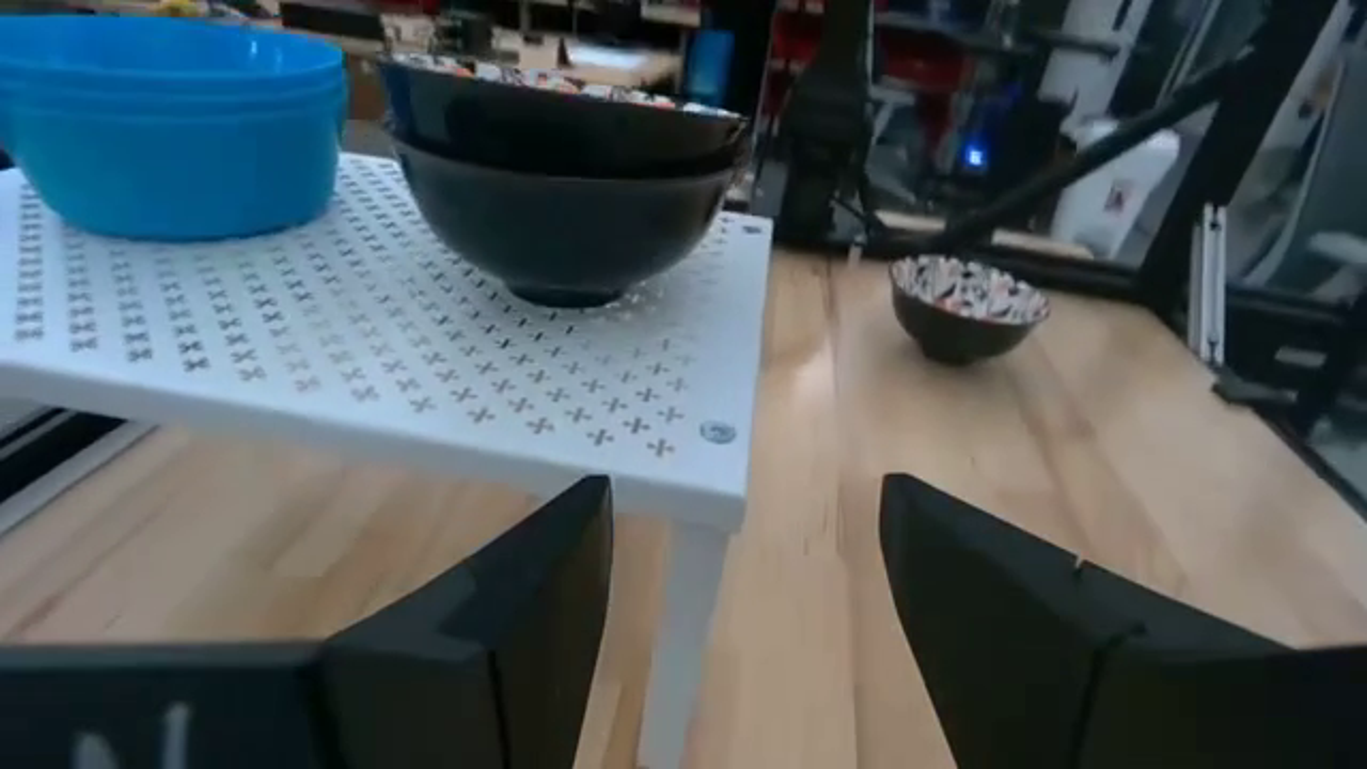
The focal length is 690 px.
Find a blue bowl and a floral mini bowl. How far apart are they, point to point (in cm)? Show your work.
Blue bowl: at (144, 178), depth ≈ 22.3 cm
Floral mini bowl: at (505, 118), depth ≈ 17.7 cm
Difference in the image plane ≈ 13.0 cm
Depth difference = 22.3 - 17.7 = 4.6 cm
Straight-line distance = √(difference in the image plane² + depth difference²) = √(13.0² + 4.6²) = 13.8 cm
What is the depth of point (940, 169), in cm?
423.3
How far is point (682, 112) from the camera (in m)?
0.186
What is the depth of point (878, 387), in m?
0.498
